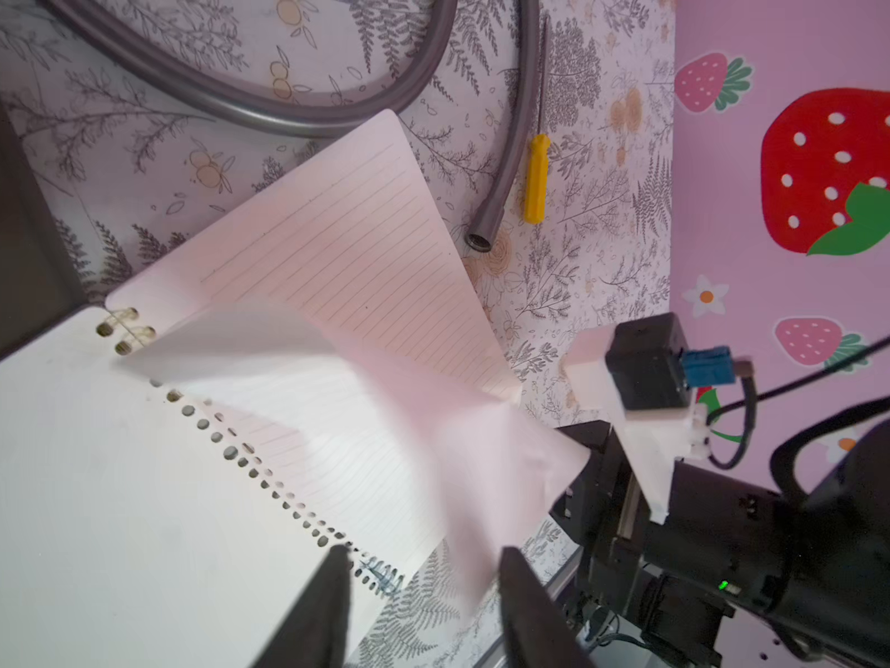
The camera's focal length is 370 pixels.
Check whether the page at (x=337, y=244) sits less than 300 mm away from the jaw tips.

Yes

